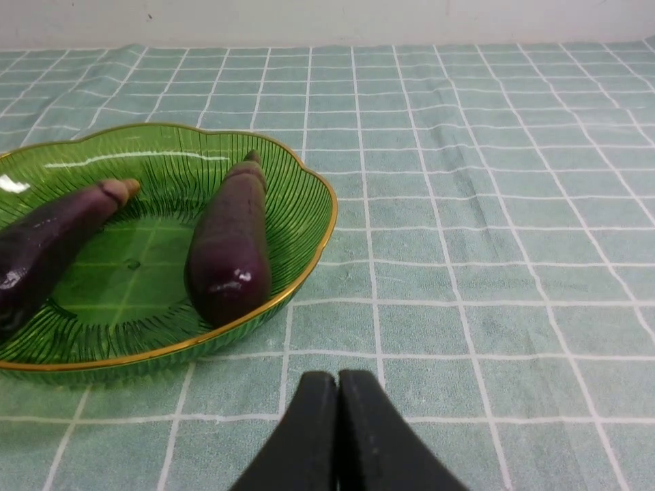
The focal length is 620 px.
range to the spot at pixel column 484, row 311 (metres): 0.343
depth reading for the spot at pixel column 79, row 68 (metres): 0.682
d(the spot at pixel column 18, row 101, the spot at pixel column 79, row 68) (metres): 0.098
